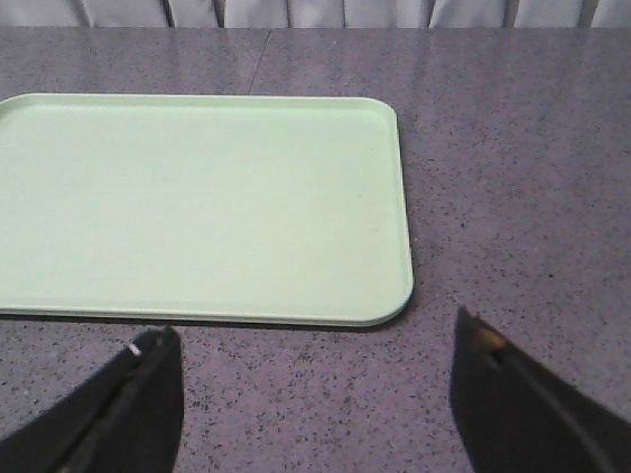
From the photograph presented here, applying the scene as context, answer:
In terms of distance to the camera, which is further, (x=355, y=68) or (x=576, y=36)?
(x=576, y=36)

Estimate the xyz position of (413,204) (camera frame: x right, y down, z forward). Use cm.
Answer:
(7.3, -2.4, 41.3)

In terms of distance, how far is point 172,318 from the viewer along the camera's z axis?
330mm

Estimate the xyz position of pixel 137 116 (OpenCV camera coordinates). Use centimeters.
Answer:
(-16.6, -11.2, 50.8)

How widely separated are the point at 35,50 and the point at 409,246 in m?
0.519

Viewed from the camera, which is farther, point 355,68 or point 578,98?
point 355,68

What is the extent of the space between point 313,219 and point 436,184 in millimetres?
105

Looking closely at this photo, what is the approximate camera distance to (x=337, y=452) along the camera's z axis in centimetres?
27.4

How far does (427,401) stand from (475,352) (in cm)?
20.5

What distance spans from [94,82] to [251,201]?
274 mm

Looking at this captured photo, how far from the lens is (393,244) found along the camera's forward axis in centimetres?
37.7

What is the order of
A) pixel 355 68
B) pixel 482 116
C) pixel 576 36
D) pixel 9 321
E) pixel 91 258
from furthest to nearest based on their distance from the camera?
1. pixel 576 36
2. pixel 355 68
3. pixel 482 116
4. pixel 91 258
5. pixel 9 321

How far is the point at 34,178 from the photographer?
43.7 cm

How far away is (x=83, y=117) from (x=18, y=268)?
0.644 feet

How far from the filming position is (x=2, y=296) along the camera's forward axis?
13.62 inches

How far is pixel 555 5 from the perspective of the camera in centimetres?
63.9

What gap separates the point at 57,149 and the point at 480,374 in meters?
0.456

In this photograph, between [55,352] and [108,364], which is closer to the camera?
[108,364]

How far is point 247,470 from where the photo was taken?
0.879 ft

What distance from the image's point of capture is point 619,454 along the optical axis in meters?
0.069

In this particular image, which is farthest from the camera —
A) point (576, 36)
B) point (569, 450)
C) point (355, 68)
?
point (576, 36)

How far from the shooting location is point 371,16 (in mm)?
660

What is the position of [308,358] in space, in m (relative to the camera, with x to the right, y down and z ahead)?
(-0.004, 0.068, 0.313)
